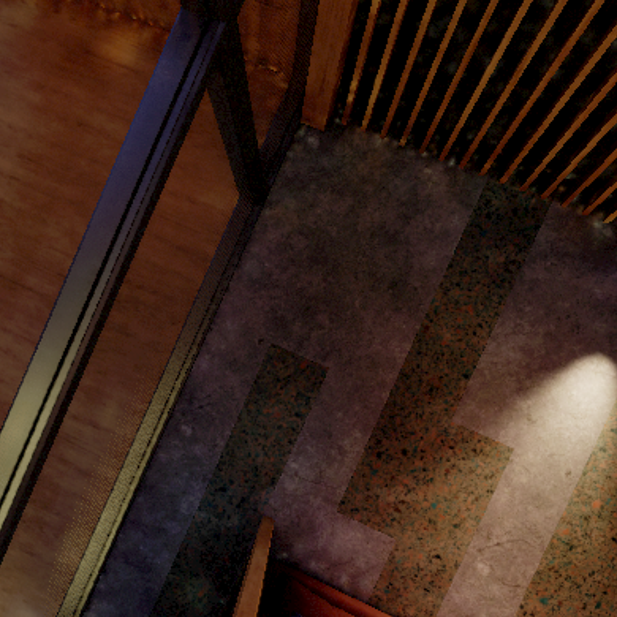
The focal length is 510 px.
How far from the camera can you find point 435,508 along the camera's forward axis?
3836 mm

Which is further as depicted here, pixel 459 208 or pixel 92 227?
pixel 459 208

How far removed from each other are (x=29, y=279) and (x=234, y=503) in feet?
8.33

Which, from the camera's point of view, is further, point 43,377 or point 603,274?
point 603,274

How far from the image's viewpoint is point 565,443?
394cm

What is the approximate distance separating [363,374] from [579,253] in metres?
1.82

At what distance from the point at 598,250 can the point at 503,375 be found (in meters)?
1.14

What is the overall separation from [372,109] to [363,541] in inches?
129

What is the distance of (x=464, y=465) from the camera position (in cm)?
390

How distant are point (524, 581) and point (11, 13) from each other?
6.19 meters

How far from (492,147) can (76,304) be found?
136 inches

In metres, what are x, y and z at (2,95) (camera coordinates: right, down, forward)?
(-2.63, -1.79, 4.33)

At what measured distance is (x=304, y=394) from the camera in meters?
3.96

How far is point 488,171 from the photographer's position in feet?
14.0

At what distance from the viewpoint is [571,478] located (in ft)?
12.8

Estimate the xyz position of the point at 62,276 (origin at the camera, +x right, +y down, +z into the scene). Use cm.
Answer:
(-206, -26, 408)

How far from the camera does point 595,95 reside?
3.51 meters

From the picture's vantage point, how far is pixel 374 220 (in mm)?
4203

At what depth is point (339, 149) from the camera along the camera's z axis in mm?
4295

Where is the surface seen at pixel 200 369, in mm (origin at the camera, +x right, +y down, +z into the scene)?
(-881, 503, 3974)
